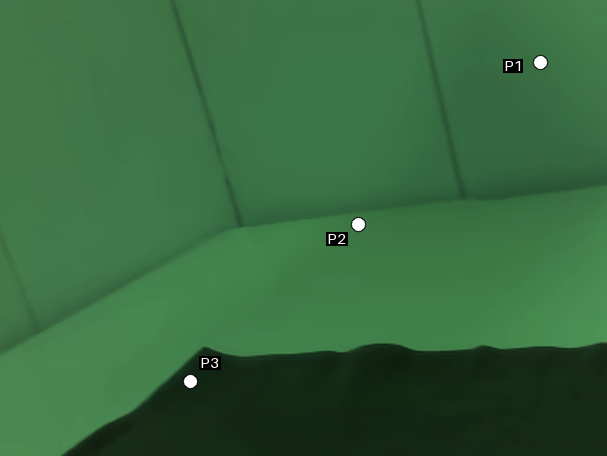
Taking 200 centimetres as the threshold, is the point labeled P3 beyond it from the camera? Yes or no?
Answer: No.
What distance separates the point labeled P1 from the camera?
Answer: Roughly 100.4 centimetres from the viewpoint.
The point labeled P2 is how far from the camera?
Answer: Looks like 116.2 centimetres.
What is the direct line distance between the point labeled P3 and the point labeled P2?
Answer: Estimated: 44.6 centimetres.
